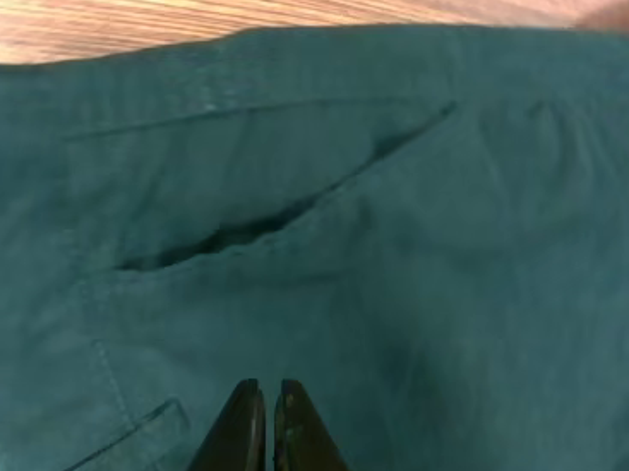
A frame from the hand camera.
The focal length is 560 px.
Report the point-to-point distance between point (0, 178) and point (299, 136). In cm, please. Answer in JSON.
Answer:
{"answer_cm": 10.2}
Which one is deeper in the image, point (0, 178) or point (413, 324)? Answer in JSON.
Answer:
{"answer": "point (413, 324)"}
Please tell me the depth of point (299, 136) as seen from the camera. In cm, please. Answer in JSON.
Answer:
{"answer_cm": 20.7}
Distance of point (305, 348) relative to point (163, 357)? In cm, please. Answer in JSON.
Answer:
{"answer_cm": 5.1}
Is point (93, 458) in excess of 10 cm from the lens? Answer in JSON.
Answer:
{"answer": true}
